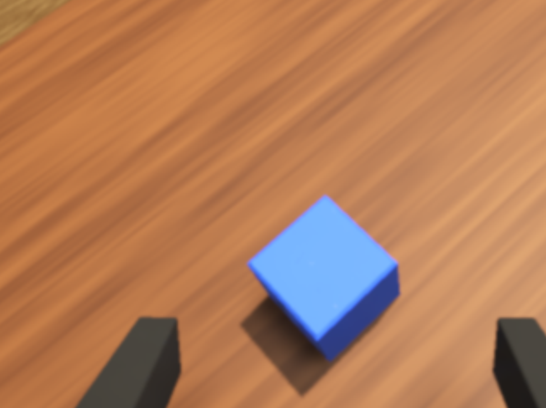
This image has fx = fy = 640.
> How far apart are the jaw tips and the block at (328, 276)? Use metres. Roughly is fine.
0.04
